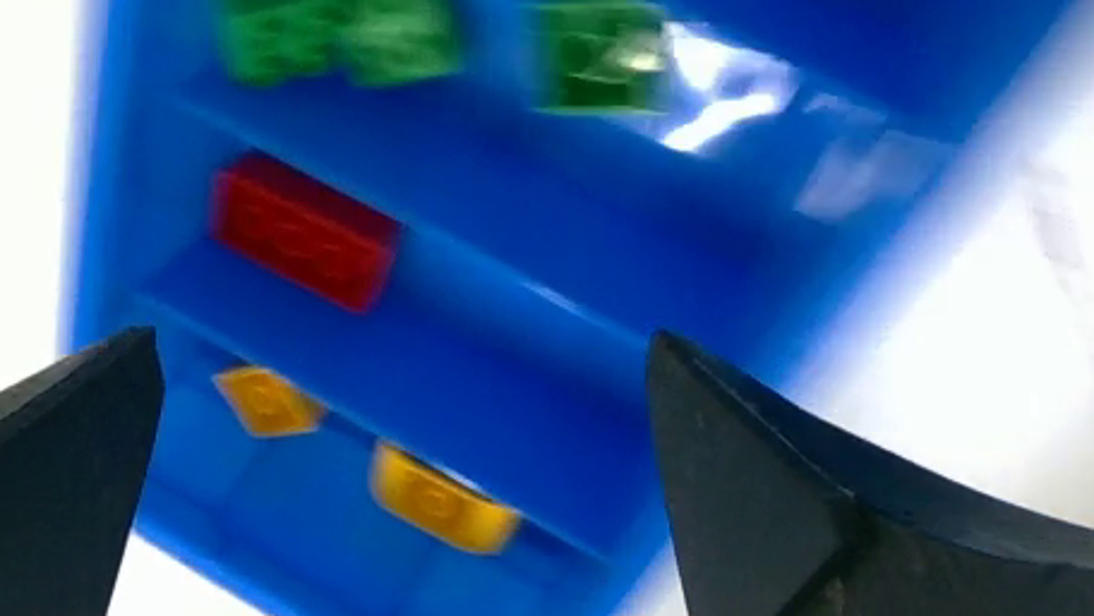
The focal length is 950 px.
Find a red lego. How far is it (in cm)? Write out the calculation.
Pixel: (301, 228)
Endpoints: (214, 187), (390, 275)
Size in pixels = sqrt((390 - 214)^2 + (275 - 187)^2) = 197 px
Actual size: about 6.9 cm
Distance from the camera = focal length * actual size / size in pixels = 950 * 6.9 / 197 = 33.3 cm
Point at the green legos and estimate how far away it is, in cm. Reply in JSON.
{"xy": [339, 13], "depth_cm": 27.7}
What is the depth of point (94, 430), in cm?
12.5
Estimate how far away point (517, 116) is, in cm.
29.5
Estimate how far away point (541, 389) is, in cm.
33.9
